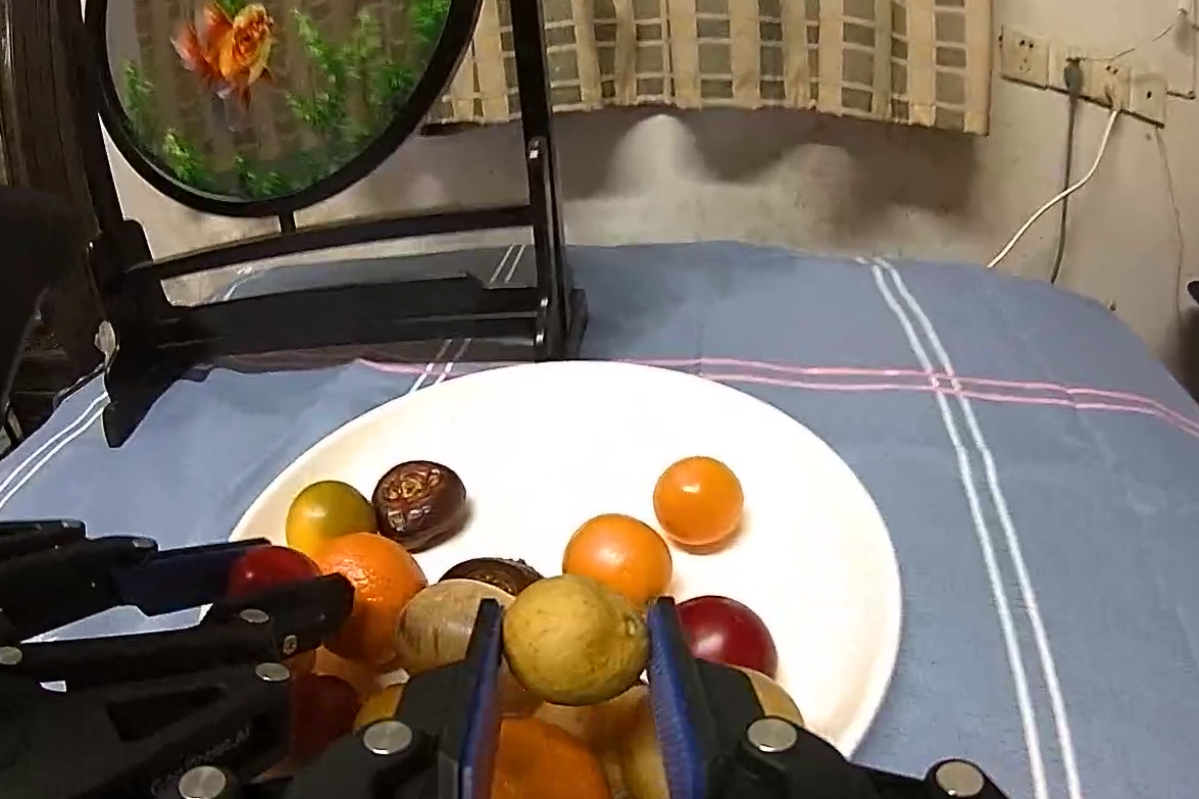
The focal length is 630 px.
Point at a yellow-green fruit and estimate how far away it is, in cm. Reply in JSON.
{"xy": [575, 642], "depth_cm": 10.6}
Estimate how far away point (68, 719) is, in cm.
6.5
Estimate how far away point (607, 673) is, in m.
0.107
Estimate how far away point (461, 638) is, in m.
0.153
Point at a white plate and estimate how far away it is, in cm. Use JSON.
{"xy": [546, 444], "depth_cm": 30.0}
